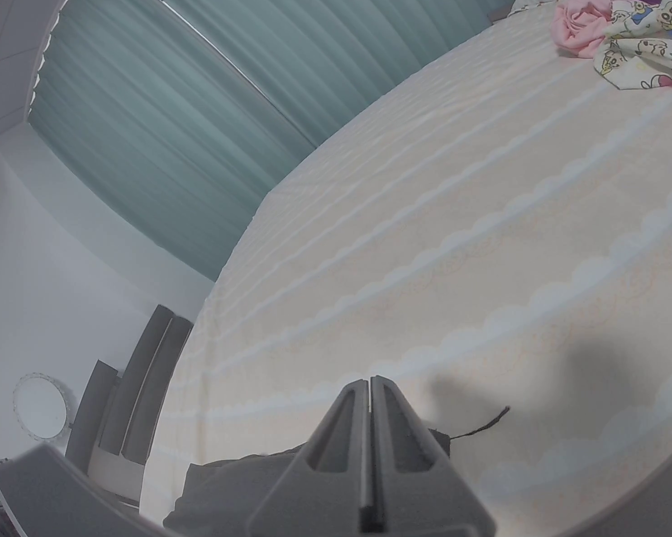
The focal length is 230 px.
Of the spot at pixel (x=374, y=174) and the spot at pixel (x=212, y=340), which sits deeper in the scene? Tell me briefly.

The spot at pixel (x=212, y=340).

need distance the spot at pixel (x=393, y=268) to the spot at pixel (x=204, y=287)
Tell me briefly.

~232.8 centimetres

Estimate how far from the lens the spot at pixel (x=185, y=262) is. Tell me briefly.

206.3 centimetres from the camera.

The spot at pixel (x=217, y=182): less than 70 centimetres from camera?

no

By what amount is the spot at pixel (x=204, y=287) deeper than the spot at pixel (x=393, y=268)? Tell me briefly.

Something like 191.3 centimetres.

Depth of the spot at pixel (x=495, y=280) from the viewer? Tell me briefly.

Roughly 12.6 centimetres from the viewpoint.

